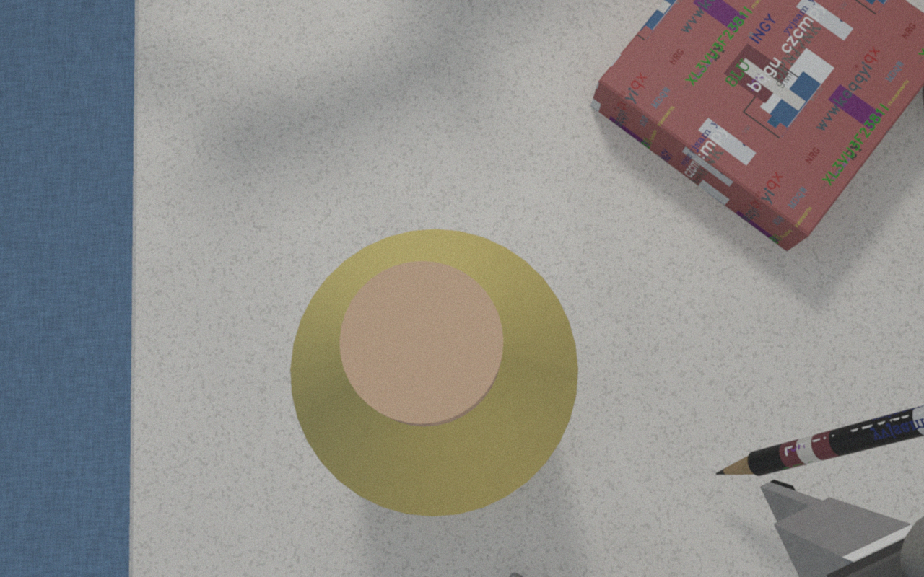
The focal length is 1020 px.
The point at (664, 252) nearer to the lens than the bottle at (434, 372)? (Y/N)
N.
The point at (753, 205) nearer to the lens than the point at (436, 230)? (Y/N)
N.
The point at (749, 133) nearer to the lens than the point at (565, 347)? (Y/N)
N.
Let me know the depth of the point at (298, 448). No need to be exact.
About 36 cm.
